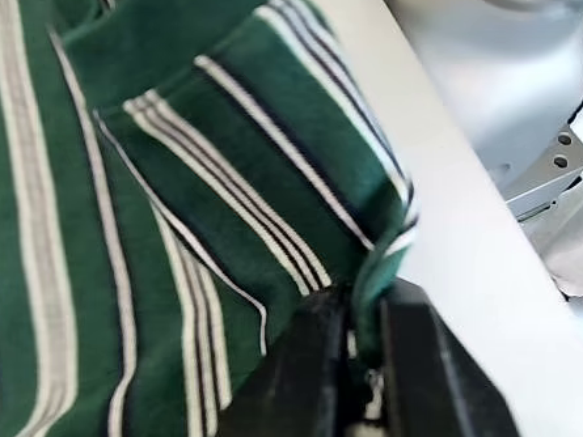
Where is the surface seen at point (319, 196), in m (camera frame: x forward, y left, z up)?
(0.095, -0.007, 0.005)

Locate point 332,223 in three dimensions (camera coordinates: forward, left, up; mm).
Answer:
(94, -10, -1)

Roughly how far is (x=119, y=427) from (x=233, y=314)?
0.037 metres

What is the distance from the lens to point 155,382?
101mm

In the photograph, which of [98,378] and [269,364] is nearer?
[269,364]

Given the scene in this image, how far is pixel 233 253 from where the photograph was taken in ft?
0.356

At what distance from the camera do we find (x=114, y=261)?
4.85 inches

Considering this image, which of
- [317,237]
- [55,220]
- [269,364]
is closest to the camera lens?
[269,364]

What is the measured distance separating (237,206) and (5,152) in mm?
92

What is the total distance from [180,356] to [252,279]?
28 mm

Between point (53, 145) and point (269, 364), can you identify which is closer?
point (269, 364)

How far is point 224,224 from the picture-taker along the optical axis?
4.37 inches

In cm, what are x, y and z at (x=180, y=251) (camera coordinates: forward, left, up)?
(11.7, 3.2, -1.0)

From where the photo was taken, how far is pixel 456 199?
0.423 feet

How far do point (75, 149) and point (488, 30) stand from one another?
0.170 m

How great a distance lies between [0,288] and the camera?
0.423 ft

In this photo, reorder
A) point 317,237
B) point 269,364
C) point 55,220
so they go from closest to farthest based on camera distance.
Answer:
1. point 269,364
2. point 317,237
3. point 55,220

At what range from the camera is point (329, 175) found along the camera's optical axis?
94mm

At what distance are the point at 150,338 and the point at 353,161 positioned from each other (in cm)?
7.3

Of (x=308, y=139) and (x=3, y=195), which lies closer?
(x=308, y=139)

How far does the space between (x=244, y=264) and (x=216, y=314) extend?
0.052 ft

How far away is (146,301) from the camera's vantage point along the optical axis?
116mm

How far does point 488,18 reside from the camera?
0.565 ft
